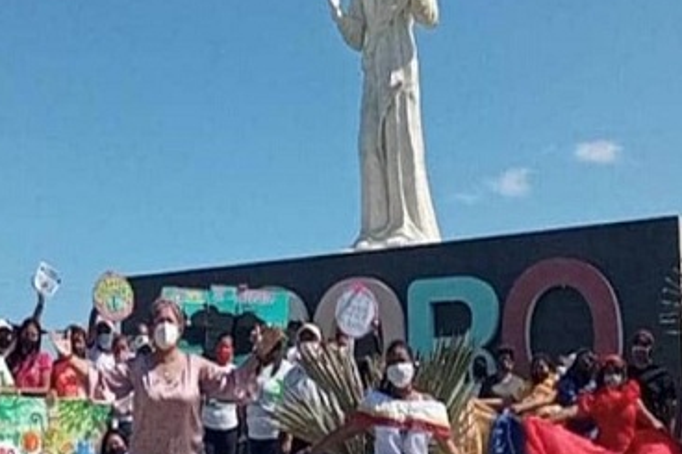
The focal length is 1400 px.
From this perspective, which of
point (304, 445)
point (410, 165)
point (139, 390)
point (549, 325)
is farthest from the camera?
point (410, 165)

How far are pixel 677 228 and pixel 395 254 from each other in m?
4.81

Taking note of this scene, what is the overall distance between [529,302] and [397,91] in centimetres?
695

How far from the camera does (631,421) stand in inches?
456

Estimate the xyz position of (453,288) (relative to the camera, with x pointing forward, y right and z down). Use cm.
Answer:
(2169, 171, 94)

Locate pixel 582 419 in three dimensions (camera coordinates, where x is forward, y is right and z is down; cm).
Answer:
(1215, 206, 165)

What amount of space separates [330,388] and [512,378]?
4.81 meters

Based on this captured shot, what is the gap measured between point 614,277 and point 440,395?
9757 mm

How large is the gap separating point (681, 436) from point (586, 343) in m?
7.35

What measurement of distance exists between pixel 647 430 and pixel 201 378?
16.7 feet

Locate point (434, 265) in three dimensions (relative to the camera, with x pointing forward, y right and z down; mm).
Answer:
(22061, 1451, 612)

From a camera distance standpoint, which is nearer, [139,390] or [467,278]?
[139,390]

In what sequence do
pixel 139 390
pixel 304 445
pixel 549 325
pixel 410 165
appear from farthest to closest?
pixel 410 165, pixel 549 325, pixel 304 445, pixel 139 390

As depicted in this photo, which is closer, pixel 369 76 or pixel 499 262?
pixel 499 262

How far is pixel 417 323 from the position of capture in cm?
2196

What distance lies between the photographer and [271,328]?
738cm

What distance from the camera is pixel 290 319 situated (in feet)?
75.5

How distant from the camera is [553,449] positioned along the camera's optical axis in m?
11.5

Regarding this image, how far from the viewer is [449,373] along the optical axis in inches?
424

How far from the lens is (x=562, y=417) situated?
40.0 ft

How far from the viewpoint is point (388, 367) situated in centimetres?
846

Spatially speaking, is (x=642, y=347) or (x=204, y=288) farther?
(x=204, y=288)

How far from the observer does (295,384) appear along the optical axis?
10.9 metres
